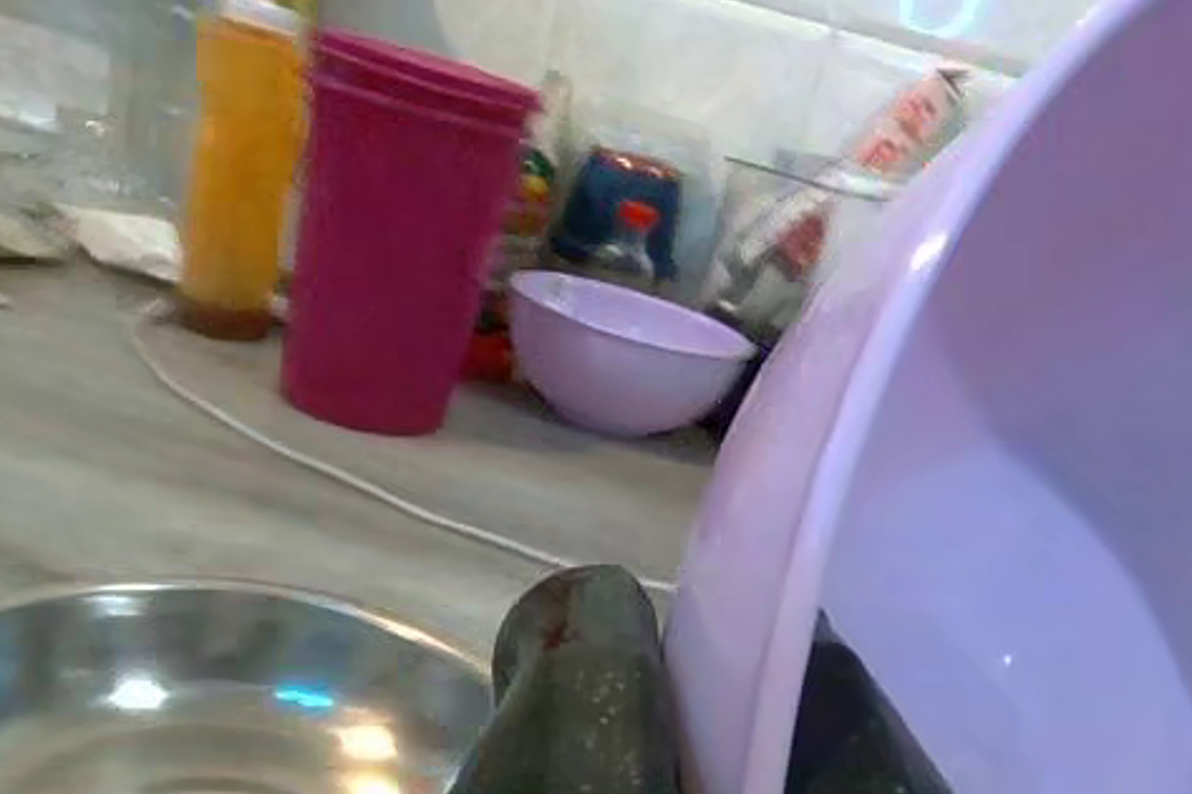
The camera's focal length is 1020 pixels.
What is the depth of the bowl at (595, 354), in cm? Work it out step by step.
Real size: about 12.4 cm
Opposite edges: (513, 330), (725, 394)
Size in the image = sqrt((725 - 513)^2 + (394 - 330)^2) = 221 px
Distance = focal length * real size / size in the image = 1020 * 12.4 / 221 = 57.2 cm
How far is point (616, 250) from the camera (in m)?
0.658
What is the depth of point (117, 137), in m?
0.765
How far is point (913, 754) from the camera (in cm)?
6.3
